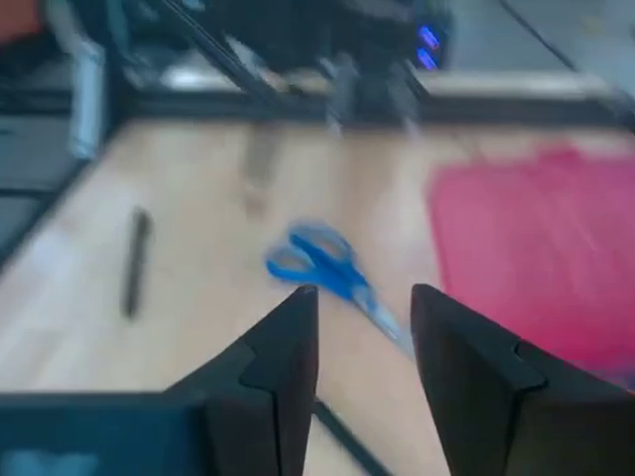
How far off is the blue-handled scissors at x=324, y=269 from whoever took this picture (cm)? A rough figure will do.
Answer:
37
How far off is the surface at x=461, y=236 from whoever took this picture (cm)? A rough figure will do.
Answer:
32
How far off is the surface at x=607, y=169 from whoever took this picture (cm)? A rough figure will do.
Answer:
34
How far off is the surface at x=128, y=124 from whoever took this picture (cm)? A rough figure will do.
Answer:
60
